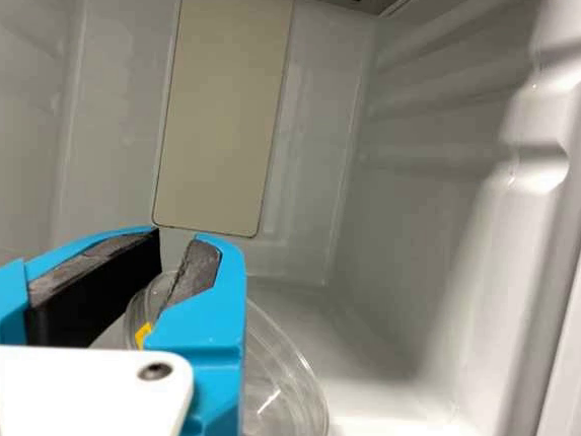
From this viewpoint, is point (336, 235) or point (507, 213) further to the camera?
point (336, 235)

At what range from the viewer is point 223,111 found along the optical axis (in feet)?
1.22

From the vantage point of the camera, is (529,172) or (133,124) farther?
(133,124)

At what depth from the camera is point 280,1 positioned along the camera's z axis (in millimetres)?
358

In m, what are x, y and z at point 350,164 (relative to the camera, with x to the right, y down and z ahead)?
(0.052, -0.046, 0.392)

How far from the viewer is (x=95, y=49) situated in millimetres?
349

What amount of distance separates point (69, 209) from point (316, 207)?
0.666 feet

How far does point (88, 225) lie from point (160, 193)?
0.06 metres

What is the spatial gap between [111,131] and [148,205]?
0.06 m

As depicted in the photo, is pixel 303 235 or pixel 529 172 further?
pixel 303 235

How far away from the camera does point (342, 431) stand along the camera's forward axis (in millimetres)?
192

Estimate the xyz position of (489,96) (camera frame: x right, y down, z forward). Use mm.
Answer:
(96, -58, 219)

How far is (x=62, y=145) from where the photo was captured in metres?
0.36

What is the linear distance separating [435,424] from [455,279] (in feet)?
0.22

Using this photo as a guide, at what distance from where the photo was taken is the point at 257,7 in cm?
35.8

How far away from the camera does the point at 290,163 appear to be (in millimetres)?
390

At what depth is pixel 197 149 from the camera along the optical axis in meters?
0.38

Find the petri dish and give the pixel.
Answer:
(282, 401)
